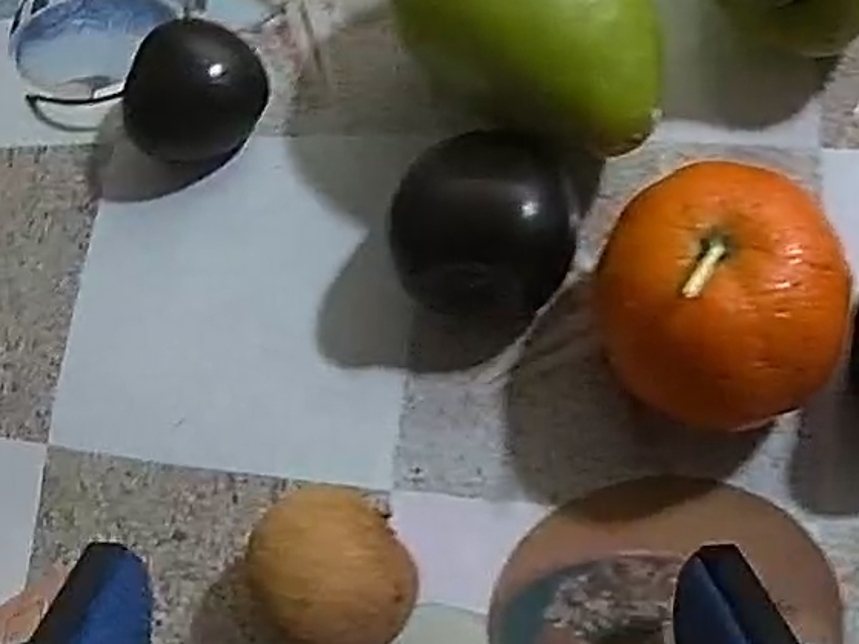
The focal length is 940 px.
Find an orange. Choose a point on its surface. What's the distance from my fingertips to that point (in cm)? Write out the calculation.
Where the fingertips would meet: at (412, 575), depth ≈ 12.9 cm
Orange: at (719, 275), depth ≈ 11.3 cm
Ahead = object depth − fingertip depth = 11.3 − 12.9 = -1.6 cm
Right of the fingertips ≈ 3.8 cm
Down from the fingertips ≈ -4.1 cm
Distance = √(ahead² + right² + down²) = √((-1.6)² + 3.8² + (-4.1)²) = 5.8 cm
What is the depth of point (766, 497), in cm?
13.1
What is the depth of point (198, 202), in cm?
17.0
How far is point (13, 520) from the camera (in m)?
0.161
